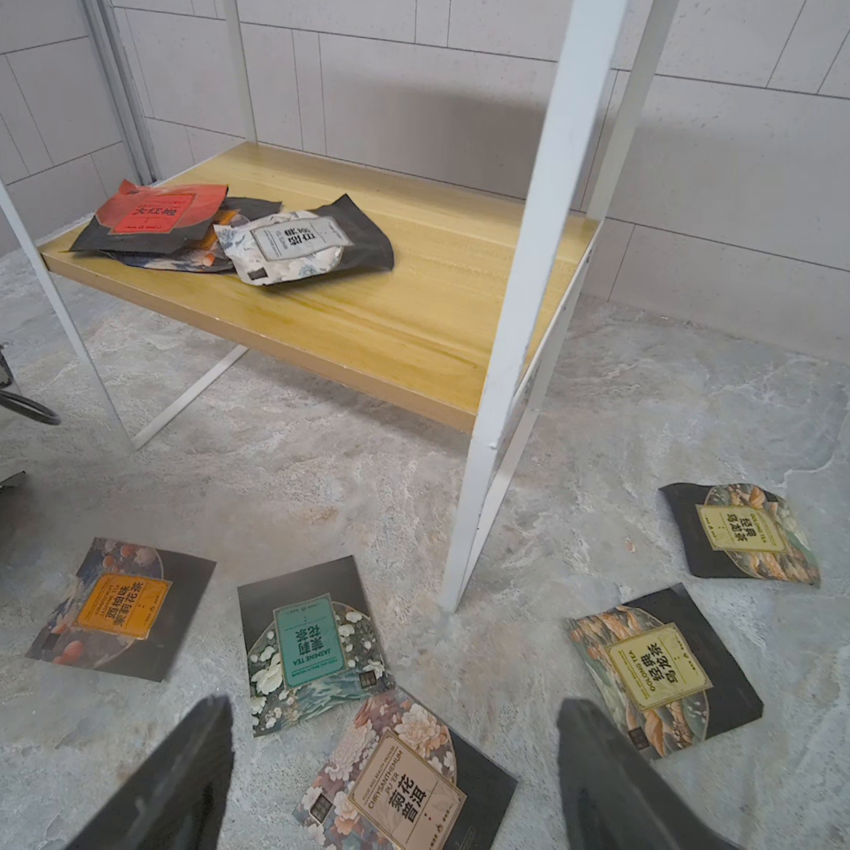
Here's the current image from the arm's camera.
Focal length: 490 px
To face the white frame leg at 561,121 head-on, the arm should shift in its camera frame up.
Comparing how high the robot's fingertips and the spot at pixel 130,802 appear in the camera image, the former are higher.
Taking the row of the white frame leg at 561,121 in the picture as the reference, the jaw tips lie below it.
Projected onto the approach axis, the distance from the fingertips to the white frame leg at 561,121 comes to 3 in.
